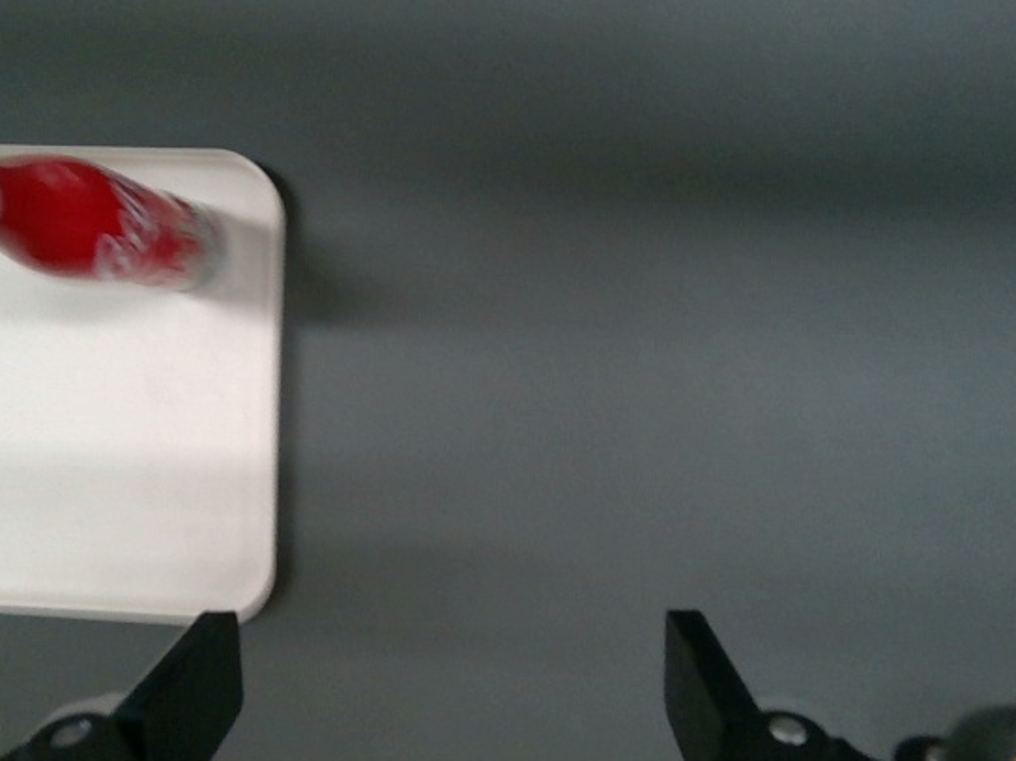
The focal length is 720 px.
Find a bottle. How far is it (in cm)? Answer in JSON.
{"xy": [62, 215], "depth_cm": 28.7}
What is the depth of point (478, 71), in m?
0.410
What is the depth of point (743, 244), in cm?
40.9
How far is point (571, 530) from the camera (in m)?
0.419
